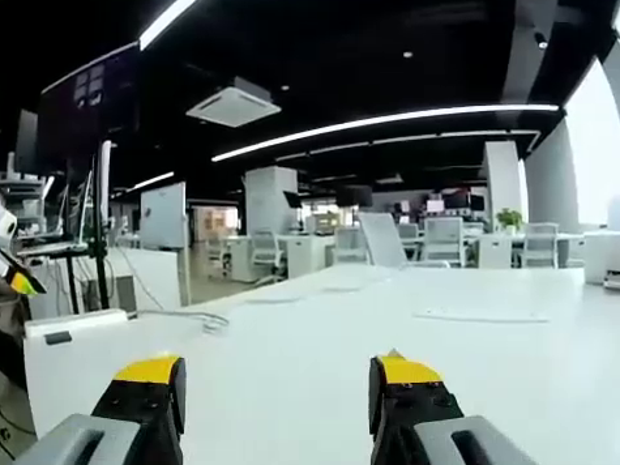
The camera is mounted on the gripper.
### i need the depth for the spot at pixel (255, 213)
about 187.8 in

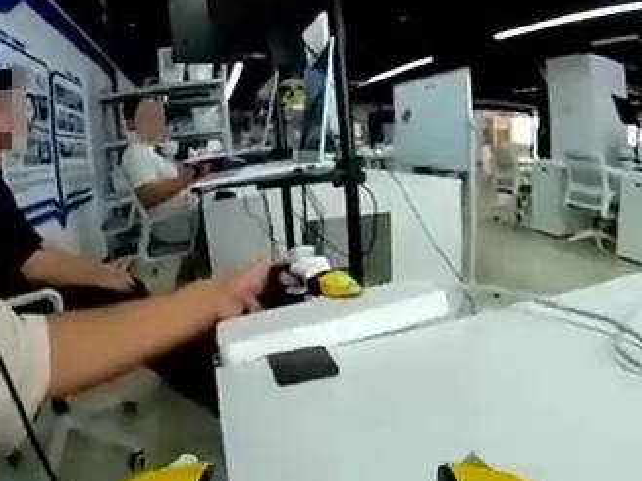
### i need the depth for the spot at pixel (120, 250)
about 155.1 in

